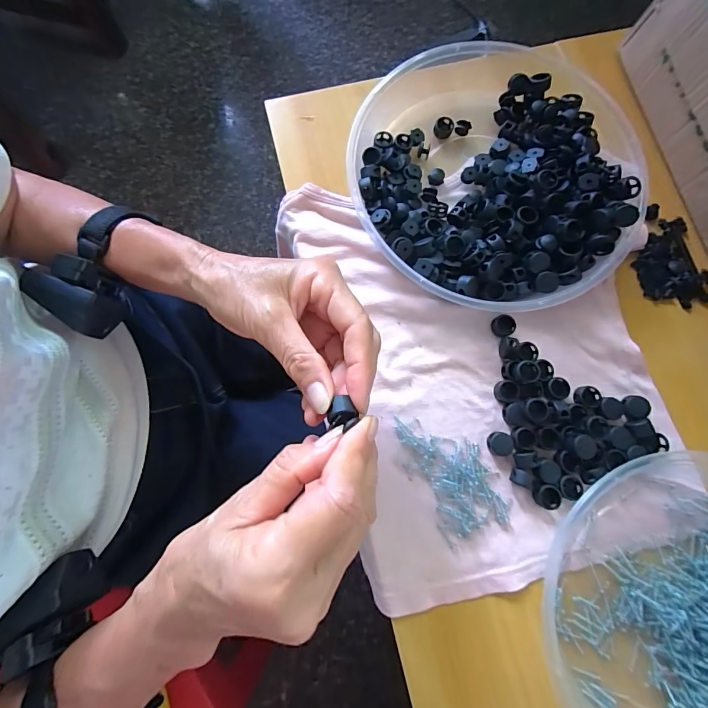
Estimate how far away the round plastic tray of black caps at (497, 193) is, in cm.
32.3
